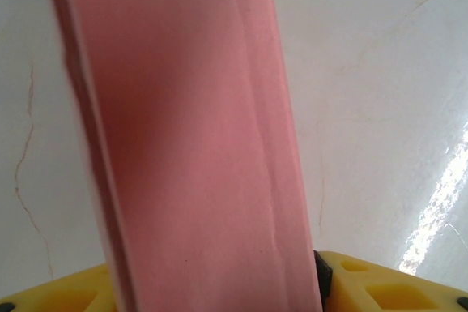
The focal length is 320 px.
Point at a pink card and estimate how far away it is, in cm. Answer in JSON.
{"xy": [174, 62], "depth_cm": 5.5}
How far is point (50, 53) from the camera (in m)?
0.17
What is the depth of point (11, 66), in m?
0.17
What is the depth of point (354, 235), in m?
0.16
